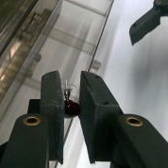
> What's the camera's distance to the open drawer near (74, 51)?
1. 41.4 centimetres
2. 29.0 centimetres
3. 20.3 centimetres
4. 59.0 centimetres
2
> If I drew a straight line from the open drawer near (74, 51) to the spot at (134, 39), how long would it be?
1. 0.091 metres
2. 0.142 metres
1
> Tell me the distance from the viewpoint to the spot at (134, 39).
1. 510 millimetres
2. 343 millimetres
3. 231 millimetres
3
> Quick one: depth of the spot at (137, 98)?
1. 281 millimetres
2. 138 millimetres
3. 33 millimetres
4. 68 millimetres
1
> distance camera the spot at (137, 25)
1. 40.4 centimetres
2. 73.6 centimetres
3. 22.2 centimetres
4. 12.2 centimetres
3
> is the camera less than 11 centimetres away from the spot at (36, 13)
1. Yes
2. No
2
